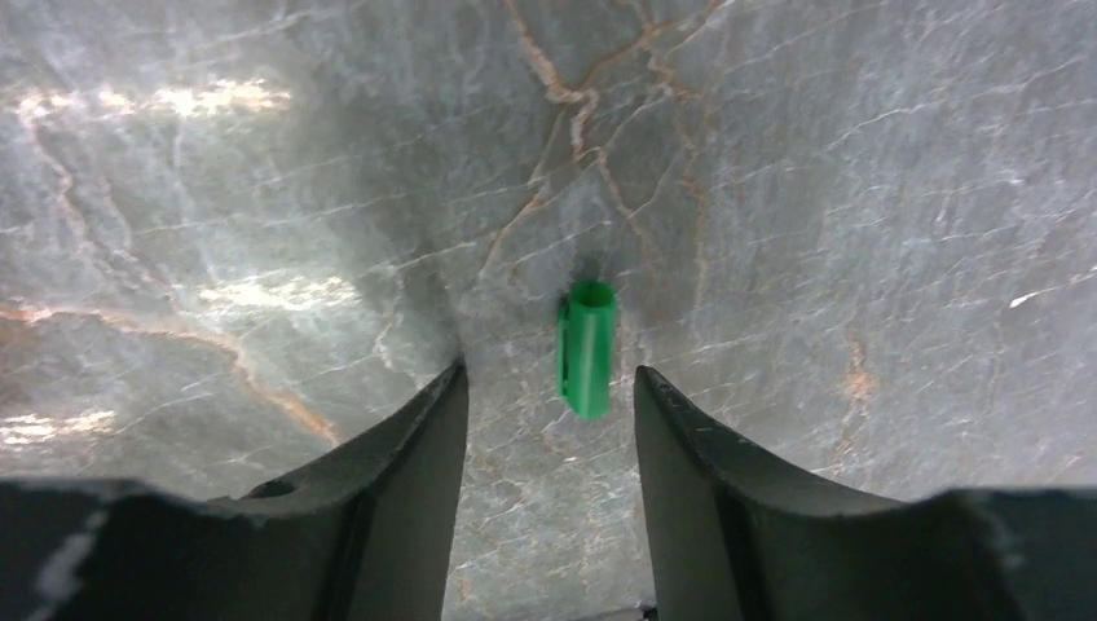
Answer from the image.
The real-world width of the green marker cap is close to 1.4 cm.
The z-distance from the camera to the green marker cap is 13.4 cm.
